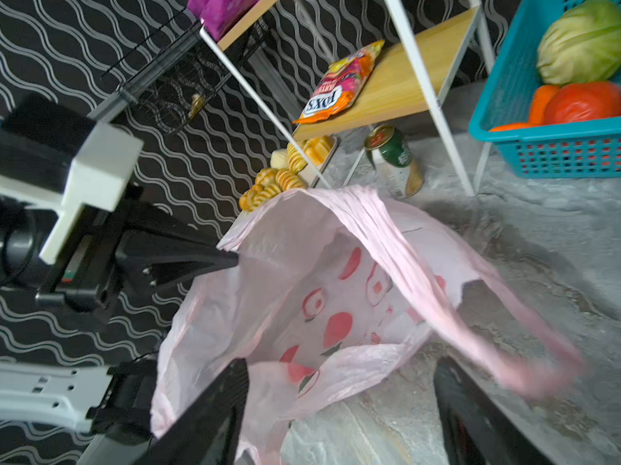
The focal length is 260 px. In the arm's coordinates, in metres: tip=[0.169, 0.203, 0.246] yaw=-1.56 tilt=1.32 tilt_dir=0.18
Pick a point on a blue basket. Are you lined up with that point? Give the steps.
Blue basket: pixel (550, 152)
Where the gripper would land, going straight down: (483, 455)
Gap right in the image ≈ 0.176 m
Gap up in the image ≈ 0.231 m
Image right, in the arm's axes = (cos(yaw), sin(yaw)) = (cos(-1.56), sin(-1.56)) = (0.011, -1.000)
Image up, in the arm's axes = (-sin(yaw), cos(yaw)) = (1.000, 0.011)
Move = gap right × image right + gap up × image up = 0.176 × (0.011, -1.000) + 0.231 × (1.000, 0.011) = (0.233, -0.173) m
New position = tip + move = (0.169, 0.203) + (0.233, -0.173) = (0.402, 0.030) m
Distance to move = √(0.233² + (-0.173)²) = 0.290 m
Lined up (within 0.02 m)? 0.290 ≥ 0.02, so no
